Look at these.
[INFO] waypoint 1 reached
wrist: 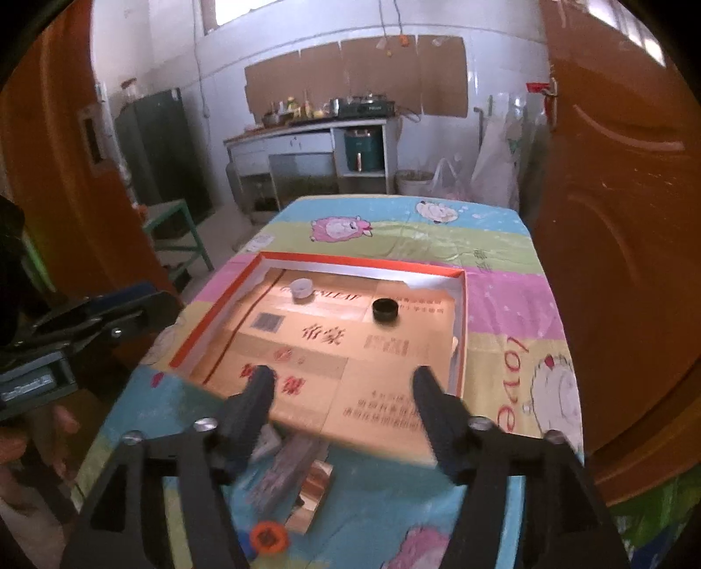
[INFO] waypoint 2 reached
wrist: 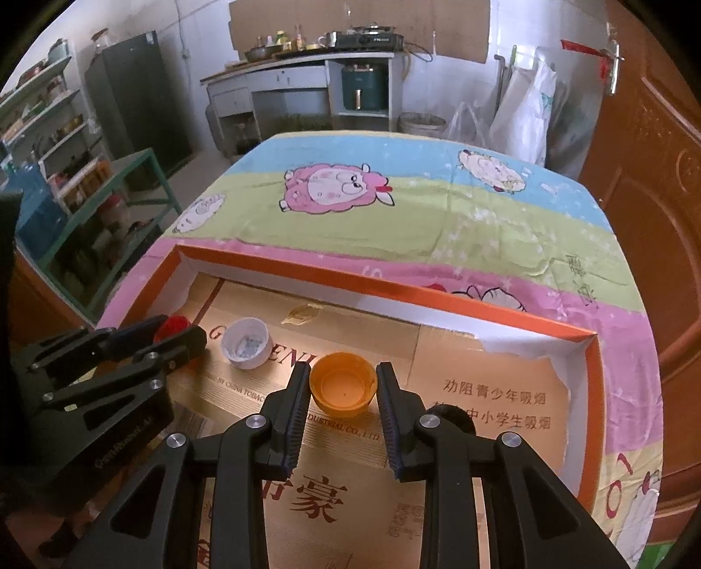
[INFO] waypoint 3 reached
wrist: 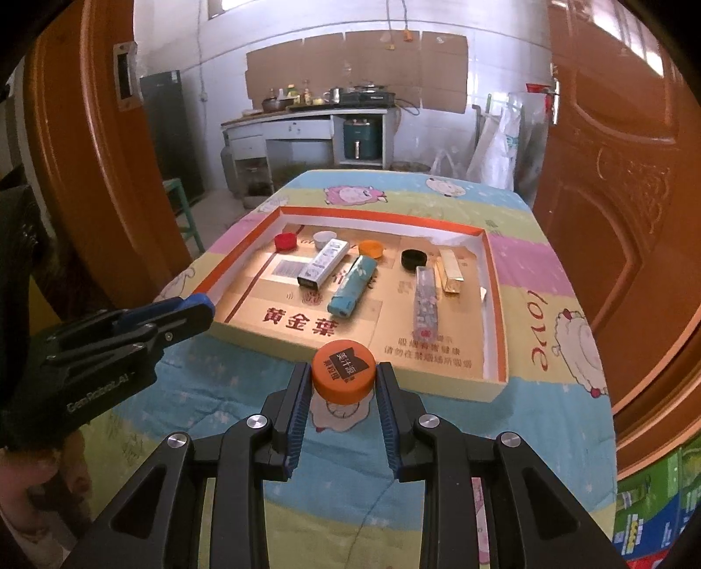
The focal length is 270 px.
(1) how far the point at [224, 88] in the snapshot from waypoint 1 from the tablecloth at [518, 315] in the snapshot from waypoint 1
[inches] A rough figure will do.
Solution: 111 in.
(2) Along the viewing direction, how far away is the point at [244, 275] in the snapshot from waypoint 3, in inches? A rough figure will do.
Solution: 12 in.
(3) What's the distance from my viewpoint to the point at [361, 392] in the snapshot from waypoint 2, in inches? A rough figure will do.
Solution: 5 in.
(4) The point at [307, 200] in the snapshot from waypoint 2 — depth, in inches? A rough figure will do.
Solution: 10 in.
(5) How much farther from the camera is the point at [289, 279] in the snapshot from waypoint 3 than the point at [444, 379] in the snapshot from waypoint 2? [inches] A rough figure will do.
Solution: 6 in.
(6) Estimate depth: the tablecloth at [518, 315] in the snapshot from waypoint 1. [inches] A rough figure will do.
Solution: 11 in.
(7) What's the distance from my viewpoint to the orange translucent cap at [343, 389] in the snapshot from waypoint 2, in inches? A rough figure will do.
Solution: 5 in.
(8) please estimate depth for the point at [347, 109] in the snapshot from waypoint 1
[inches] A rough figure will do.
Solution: 51 in.
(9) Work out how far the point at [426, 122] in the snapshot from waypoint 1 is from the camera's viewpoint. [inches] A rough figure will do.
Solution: 62 in.
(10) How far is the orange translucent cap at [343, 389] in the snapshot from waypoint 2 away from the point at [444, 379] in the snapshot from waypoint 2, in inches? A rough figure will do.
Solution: 2 in.
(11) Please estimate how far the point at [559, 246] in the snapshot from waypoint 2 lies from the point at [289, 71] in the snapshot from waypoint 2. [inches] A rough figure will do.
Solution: 59 in.
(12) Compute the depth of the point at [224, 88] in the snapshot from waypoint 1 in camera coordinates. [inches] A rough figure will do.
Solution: 69 in.
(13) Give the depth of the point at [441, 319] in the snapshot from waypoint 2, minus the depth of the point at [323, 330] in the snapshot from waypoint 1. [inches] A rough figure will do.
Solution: -6 in.
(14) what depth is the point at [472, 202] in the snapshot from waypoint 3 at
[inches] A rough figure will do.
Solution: 18 in.
